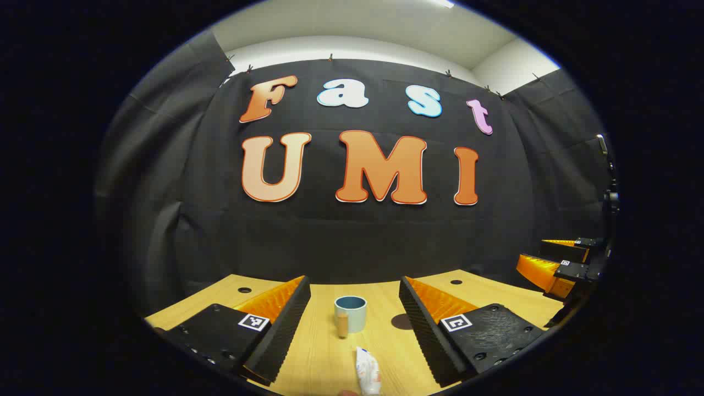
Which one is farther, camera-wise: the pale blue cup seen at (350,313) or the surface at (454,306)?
the pale blue cup seen at (350,313)

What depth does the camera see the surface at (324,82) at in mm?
705 mm

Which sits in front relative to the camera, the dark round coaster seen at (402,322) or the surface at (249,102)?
the dark round coaster seen at (402,322)

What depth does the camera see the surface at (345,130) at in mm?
697 mm

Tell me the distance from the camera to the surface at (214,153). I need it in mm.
659 mm

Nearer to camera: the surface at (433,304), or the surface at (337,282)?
the surface at (433,304)

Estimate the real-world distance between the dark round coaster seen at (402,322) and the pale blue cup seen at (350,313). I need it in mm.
170 mm

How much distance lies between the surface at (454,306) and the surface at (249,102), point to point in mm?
1088 mm

